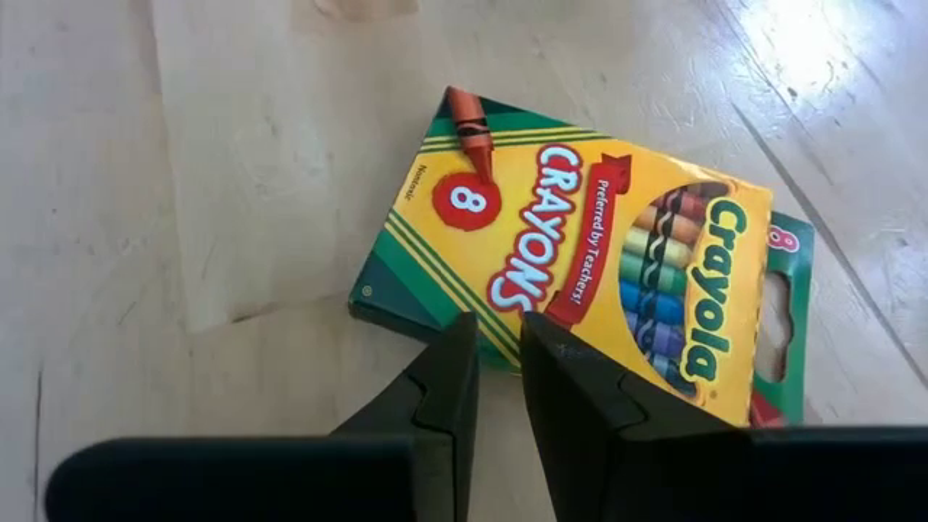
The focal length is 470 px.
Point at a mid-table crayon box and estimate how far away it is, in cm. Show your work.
Location: (556, 222)
Endpoints: (394, 201), (757, 313)
Apparent size = sqrt((757 - 394)^2 + (313 - 201)^2) = 380 px
Real size: about 9.7 cm
Depth = focal length * real size / apparent size = 470 * 9.7 / 380 = 12.0 cm
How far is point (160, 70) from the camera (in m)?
0.151
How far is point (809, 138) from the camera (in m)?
0.152
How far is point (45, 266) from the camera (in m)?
0.124
